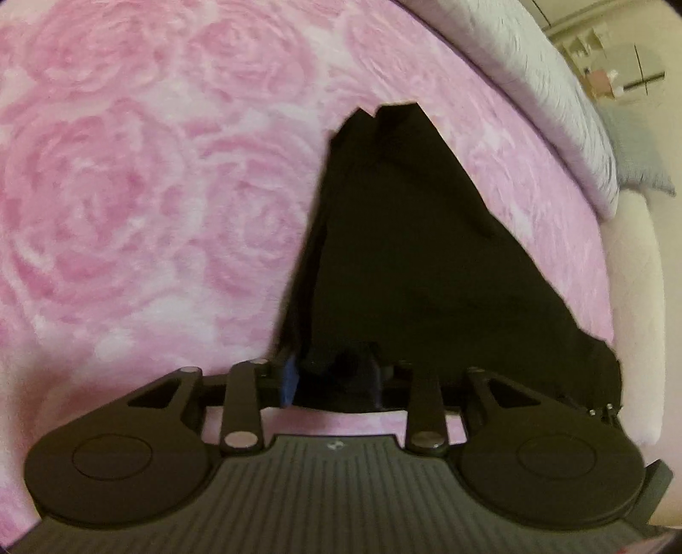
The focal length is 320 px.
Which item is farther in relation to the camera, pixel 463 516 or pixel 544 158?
pixel 544 158

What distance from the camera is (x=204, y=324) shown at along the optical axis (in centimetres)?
14.0

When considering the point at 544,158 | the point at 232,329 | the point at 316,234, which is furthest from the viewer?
the point at 544,158

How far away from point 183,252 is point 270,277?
4.7 cm

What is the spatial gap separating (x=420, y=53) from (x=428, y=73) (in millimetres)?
33

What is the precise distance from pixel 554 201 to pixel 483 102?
298mm

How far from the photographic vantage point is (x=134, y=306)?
122mm

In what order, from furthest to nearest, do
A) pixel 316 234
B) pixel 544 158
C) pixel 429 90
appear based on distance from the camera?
pixel 544 158, pixel 429 90, pixel 316 234

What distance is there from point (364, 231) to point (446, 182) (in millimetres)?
90

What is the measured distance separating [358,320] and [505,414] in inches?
4.69

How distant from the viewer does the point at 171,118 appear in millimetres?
144

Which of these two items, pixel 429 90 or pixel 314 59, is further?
pixel 429 90

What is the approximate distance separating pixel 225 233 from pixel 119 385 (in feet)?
0.299

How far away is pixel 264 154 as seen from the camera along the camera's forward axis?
6.92 inches

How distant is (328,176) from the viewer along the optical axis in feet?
0.644

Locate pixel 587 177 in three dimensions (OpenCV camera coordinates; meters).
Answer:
(0.790, -0.307, 0.737)

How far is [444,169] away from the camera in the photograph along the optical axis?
23.0cm

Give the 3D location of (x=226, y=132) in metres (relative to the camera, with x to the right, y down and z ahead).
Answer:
(-0.064, -0.082, 0.163)

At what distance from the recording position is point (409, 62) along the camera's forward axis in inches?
11.52

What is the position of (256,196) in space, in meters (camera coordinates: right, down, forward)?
(-0.044, -0.043, 0.169)

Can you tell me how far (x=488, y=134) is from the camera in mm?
372

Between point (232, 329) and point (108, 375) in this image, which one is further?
point (232, 329)

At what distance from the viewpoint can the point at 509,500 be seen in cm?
4.0
